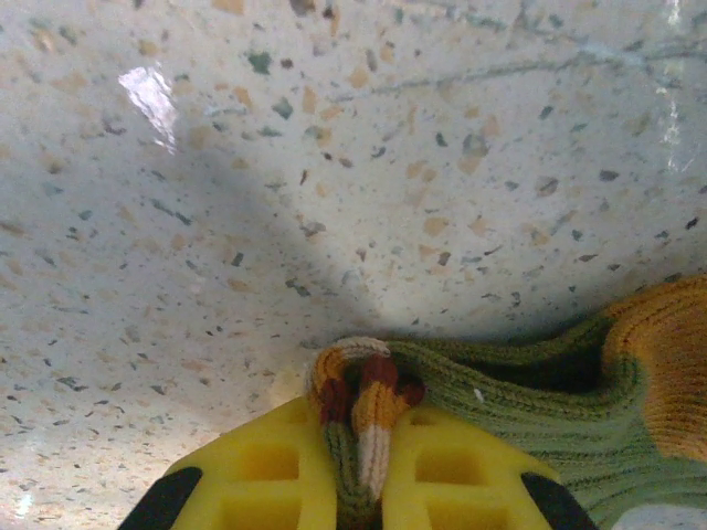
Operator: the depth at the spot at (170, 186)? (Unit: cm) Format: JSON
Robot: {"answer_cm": 6.2}
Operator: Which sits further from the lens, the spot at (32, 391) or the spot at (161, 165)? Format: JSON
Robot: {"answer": "spot at (32, 391)"}
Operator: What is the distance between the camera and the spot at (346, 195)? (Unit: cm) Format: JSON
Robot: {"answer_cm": 6.5}
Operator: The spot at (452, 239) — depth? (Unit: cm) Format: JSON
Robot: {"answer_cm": 7.1}
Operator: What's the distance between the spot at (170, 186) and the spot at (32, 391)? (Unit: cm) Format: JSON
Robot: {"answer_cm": 6.5}
